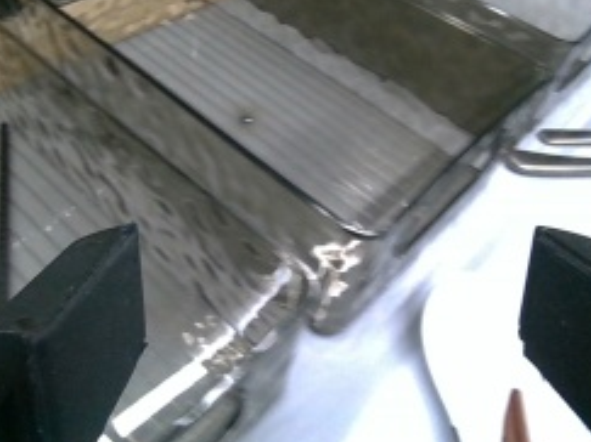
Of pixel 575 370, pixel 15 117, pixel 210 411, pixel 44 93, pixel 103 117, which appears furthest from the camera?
pixel 15 117

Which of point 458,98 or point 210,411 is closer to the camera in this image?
point 210,411

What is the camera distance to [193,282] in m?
0.231

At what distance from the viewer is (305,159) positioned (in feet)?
0.994

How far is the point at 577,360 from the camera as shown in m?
0.084

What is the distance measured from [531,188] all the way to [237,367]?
240 mm

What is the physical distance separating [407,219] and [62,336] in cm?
14.6

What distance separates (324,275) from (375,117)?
160mm

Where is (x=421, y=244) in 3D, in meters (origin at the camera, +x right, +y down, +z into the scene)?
(0.066, 0.012, 0.276)

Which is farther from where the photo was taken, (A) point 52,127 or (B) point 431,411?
(A) point 52,127

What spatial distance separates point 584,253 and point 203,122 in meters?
0.148

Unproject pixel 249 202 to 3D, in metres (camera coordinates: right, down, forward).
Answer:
(-0.018, -0.007, 0.210)

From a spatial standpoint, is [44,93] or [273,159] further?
[273,159]

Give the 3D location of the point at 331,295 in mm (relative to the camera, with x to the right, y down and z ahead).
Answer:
(14, 30, 210)

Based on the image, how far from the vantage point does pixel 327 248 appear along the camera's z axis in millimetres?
191

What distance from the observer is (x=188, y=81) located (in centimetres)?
33.4

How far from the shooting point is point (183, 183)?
7.34 inches

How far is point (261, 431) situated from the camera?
206 mm

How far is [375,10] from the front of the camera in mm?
311

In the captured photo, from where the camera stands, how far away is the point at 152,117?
22.7cm

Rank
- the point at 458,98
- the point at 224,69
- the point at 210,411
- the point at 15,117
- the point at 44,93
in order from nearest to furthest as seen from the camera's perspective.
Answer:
the point at 210,411, the point at 44,93, the point at 15,117, the point at 458,98, the point at 224,69

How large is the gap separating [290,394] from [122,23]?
0.887ft

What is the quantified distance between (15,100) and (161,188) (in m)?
0.120
